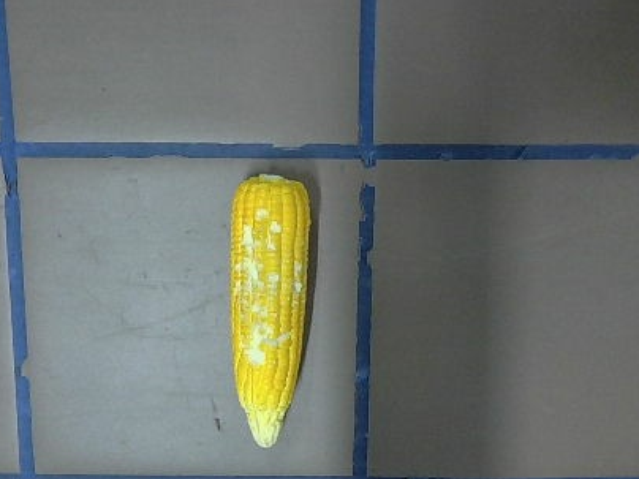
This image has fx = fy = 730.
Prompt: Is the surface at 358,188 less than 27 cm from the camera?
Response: No

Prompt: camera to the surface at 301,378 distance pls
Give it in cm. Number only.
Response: 51.2

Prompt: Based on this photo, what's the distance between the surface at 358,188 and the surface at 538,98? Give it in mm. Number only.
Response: 130

